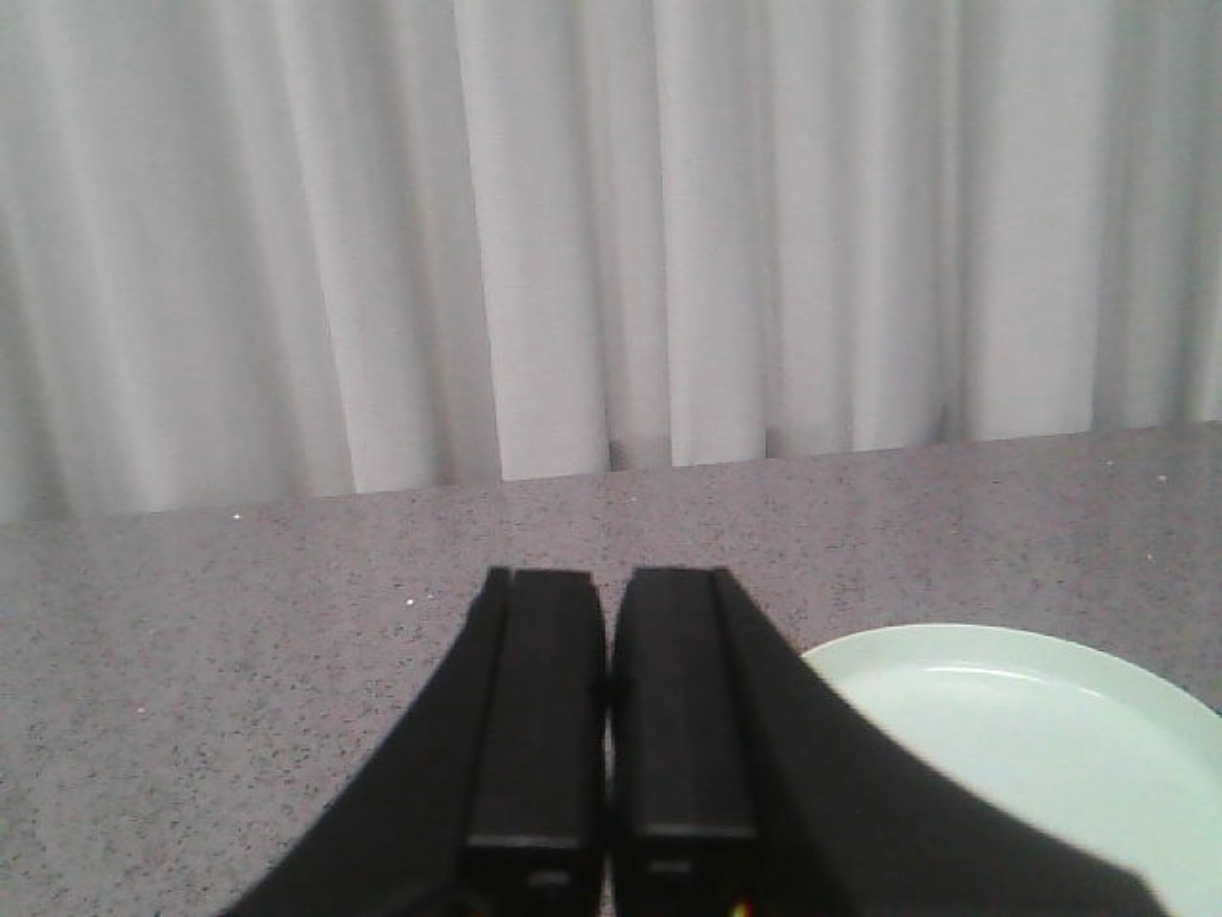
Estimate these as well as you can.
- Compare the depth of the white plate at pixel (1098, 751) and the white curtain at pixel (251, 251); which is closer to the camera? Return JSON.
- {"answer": "white plate"}
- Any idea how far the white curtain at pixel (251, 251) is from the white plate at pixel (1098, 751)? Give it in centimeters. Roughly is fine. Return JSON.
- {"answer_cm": 63}
